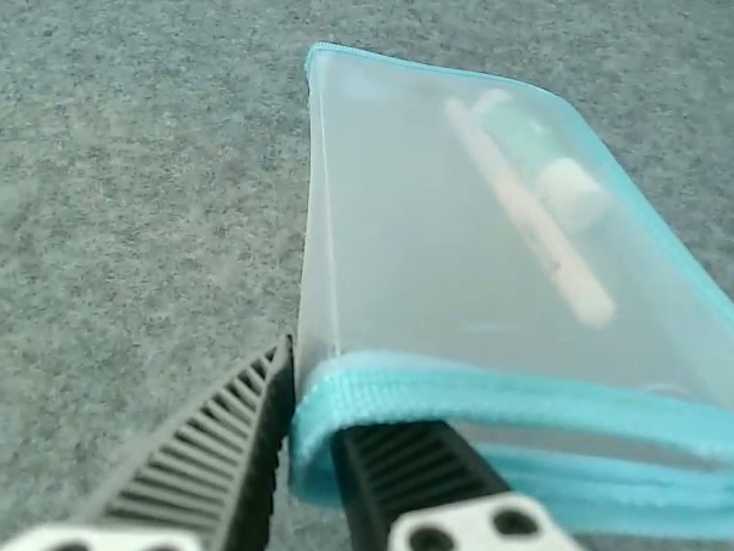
The segment joining the white-capped tube at pixel [552, 172] and the pale stick at pixel [531, 221] has a length of 1.1 inches.
Measured from the camera, the spot at pixel [13, 194] is 8.6 inches away.
Measured point to point, the spot at pixel [552, 302] and the spot at pixel [647, 41] are 7.4 inches apart.
The pale stick at pixel [531, 221] appears at a camera distance of 8.6 inches.
Between the spot at pixel [552, 302] and the white-capped tube at pixel [552, 172], the greater distance from the camera belongs to the white-capped tube at pixel [552, 172].
The distance between the lens and the spot at pixel [296, 193] is 9.1 inches.
